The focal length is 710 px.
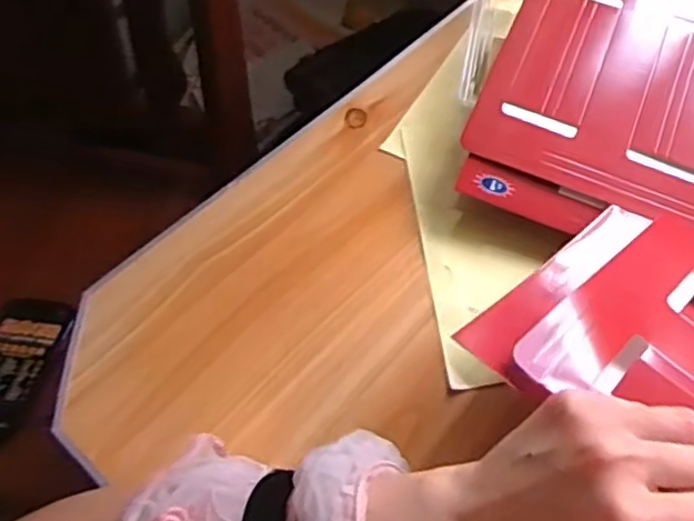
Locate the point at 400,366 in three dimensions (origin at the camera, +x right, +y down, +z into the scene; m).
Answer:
(0.036, 0.067, 0.463)

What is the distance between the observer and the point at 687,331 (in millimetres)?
394

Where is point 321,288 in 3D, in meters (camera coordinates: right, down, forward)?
(-0.015, 0.018, 0.497)

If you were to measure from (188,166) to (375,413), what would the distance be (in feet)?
2.072

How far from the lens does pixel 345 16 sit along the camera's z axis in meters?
1.255

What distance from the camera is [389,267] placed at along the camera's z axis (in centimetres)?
49.9

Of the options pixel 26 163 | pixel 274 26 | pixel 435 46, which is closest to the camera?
pixel 435 46

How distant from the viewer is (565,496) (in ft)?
0.939

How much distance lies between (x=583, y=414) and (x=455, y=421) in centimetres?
14.8

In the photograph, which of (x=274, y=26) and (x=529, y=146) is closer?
(x=529, y=146)

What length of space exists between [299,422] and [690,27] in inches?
16.82

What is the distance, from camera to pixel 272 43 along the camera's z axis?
1.271 m

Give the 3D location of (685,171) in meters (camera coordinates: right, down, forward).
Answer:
(0.245, -0.064, 0.476)

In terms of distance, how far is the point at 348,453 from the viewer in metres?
0.363

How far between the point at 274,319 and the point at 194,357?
0.053m

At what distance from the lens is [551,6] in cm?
54.0

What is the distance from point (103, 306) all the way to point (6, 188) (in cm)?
57.7

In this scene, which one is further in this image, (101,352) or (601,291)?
(101,352)

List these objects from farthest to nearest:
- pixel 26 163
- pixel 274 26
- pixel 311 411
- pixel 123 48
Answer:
pixel 274 26 > pixel 26 163 > pixel 123 48 > pixel 311 411

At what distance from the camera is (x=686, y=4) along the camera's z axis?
1.783 feet

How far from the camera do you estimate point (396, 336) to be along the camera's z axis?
473mm

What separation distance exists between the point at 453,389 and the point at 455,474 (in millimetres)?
114

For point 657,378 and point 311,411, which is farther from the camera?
point 311,411
